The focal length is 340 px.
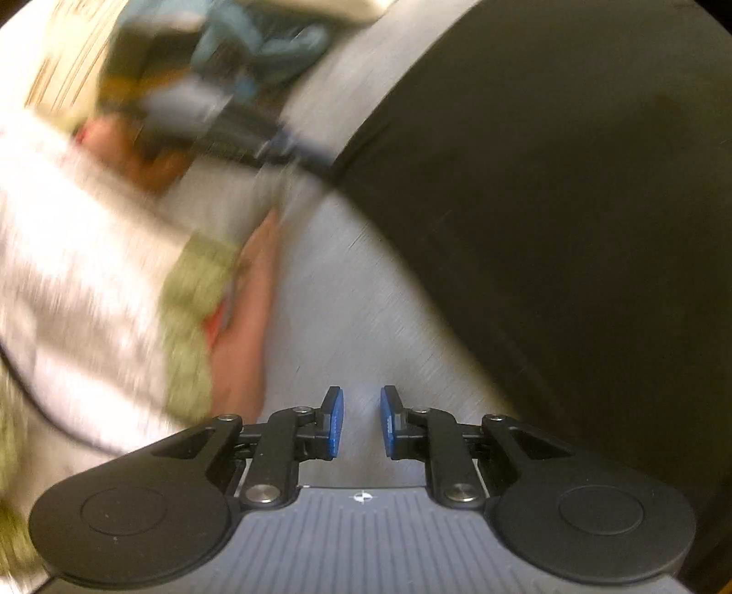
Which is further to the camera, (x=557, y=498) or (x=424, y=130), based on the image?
(x=424, y=130)

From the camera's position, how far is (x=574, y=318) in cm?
10.3

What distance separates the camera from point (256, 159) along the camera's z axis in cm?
18.3

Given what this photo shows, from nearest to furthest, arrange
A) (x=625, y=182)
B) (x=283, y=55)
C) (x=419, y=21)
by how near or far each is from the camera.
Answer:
(x=625, y=182), (x=419, y=21), (x=283, y=55)

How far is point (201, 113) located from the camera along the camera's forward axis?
0.168 m

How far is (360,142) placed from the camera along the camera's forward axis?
8.53 inches

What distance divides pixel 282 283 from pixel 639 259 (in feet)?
0.712

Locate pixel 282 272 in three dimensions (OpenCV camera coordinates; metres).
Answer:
(-0.060, -0.028, 0.244)

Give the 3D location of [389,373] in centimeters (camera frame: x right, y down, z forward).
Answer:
(1.2, 3.0, 16.2)

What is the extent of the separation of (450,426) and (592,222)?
91 mm

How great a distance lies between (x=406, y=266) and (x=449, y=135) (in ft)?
0.251

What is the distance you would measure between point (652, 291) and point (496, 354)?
6.6 centimetres

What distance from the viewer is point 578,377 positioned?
3.90 inches

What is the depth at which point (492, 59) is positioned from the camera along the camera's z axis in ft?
0.499

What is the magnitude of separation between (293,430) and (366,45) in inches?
14.05

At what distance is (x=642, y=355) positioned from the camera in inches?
3.29

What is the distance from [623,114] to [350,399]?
19.4 cm

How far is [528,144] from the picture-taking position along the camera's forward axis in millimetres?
128

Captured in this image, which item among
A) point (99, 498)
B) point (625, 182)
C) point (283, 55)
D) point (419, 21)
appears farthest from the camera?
point (283, 55)

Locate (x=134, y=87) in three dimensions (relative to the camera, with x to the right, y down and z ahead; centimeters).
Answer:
(-14.7, -14.4, 14.5)

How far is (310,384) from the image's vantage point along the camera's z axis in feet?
0.646

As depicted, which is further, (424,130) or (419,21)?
(419,21)

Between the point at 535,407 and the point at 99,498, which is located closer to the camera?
the point at 99,498
